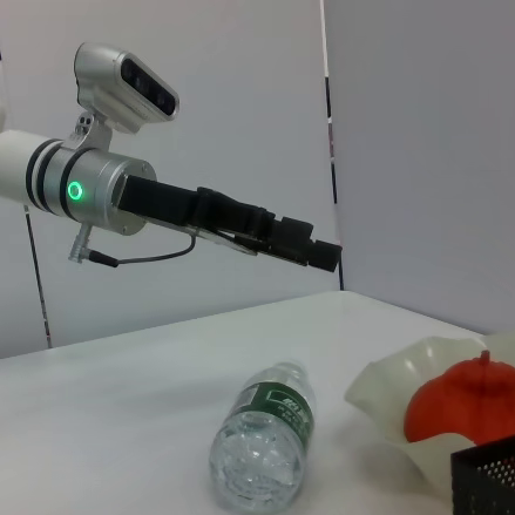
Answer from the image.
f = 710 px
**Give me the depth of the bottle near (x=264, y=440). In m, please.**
0.439 m

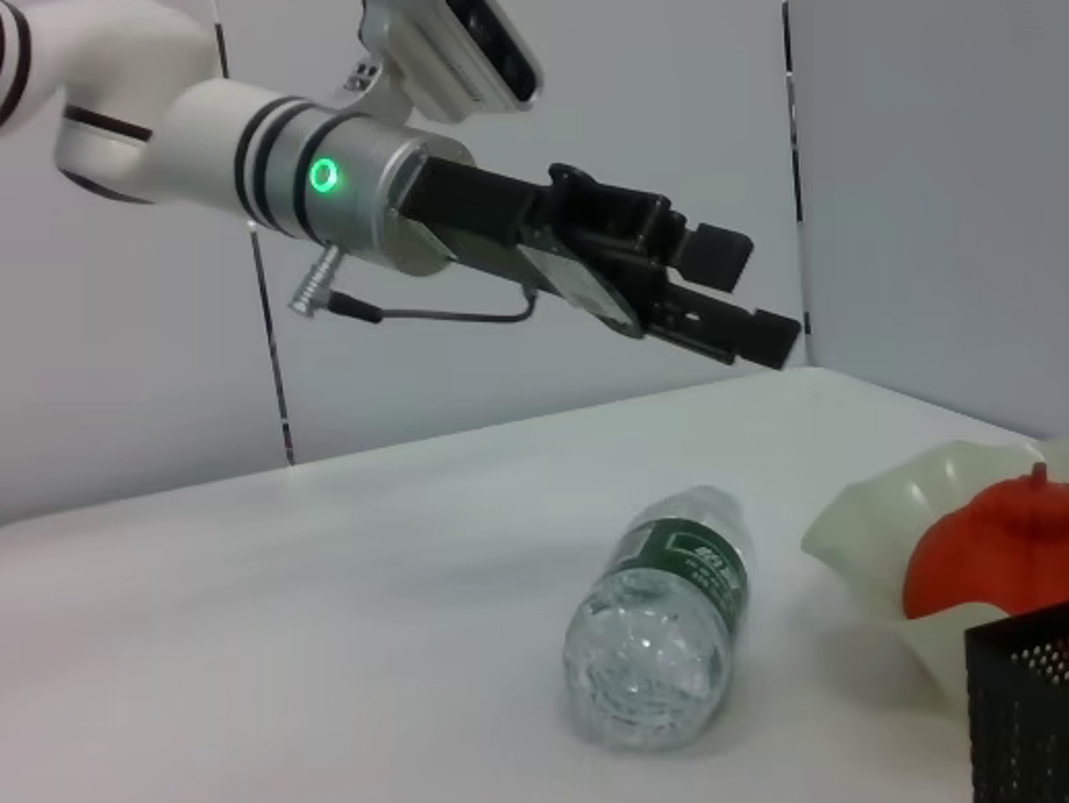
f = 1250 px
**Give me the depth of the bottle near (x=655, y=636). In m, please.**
0.438 m

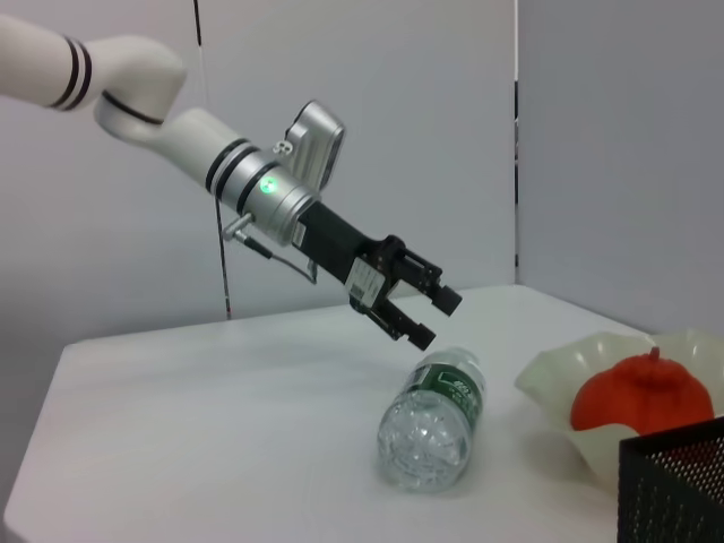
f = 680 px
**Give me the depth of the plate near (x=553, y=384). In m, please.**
0.487 m

